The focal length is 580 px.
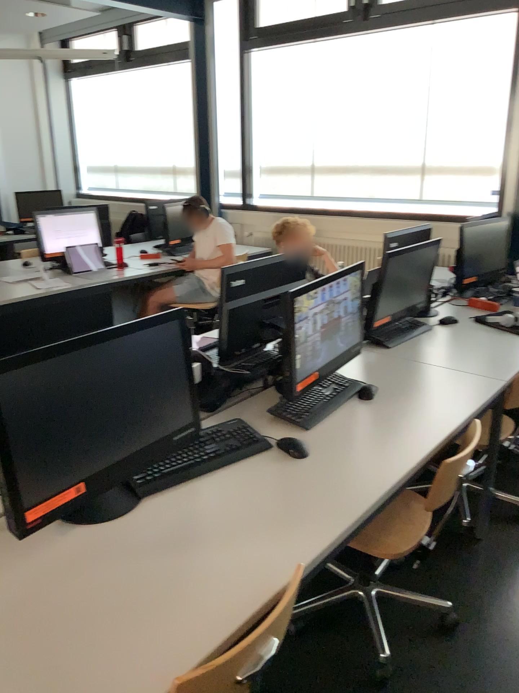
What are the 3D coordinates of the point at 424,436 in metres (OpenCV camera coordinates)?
(0.54, 0.31, 1.87)

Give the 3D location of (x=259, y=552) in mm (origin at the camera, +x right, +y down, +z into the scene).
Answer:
(3, 486, 1315)

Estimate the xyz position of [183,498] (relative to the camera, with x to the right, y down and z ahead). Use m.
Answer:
(-0.20, 0.42, 1.52)

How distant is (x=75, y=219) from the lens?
482 cm

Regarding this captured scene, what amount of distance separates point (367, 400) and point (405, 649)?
84cm

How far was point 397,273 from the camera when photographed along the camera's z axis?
2.71 meters

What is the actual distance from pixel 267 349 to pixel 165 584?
950 millimetres

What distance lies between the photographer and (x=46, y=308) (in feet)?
5.55

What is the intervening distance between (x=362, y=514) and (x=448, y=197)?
3.85m

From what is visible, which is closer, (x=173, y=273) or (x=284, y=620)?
(x=284, y=620)

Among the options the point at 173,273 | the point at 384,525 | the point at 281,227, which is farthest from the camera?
the point at 173,273

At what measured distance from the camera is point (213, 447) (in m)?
1.75

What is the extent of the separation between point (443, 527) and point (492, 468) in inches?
14.0

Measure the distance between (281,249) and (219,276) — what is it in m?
0.47

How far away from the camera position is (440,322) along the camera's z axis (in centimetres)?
311

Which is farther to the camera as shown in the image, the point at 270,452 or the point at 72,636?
the point at 270,452

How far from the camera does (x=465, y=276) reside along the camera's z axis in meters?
3.67

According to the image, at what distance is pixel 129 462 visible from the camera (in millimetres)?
1538

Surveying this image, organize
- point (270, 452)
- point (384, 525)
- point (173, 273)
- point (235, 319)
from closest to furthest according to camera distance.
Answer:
point (270, 452) < point (384, 525) < point (235, 319) < point (173, 273)

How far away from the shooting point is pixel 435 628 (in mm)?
2025

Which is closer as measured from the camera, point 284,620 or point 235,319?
point 284,620

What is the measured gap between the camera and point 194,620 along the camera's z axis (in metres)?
1.12

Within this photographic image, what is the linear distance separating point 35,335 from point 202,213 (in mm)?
3219
